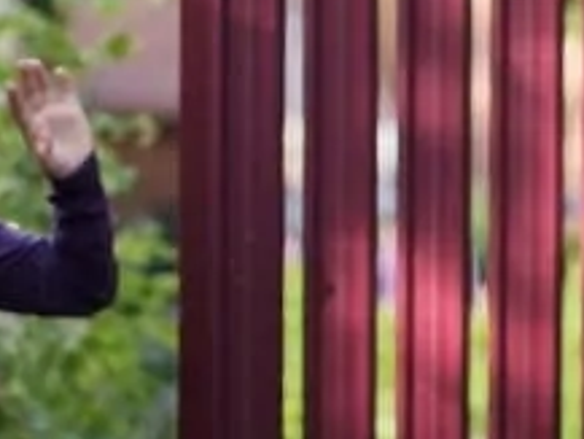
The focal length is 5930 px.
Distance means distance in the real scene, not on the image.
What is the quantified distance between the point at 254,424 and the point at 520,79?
2.31ft

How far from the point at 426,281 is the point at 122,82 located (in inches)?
867

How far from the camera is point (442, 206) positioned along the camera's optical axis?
377 inches

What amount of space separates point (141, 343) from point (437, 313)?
463 centimetres

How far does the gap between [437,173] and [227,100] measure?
0.36m

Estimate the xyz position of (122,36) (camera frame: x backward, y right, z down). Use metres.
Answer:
(-13.38, -0.38, -0.41)

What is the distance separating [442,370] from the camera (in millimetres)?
9612

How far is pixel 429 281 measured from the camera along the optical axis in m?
9.60

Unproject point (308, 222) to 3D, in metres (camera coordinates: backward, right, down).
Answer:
(-9.56, 0.03, 0.00)

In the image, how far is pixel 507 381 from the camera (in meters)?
9.57

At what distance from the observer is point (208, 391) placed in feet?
31.4

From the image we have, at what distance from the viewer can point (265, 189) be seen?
9.53m

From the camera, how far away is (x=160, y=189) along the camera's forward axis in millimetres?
30645

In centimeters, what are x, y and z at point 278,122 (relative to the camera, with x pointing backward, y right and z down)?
(-950, -2, -16)

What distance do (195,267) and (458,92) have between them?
1.67 feet

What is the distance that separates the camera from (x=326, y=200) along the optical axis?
31.3 ft

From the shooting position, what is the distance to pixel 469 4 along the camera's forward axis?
31.2 feet

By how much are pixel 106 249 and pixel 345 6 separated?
55 cm
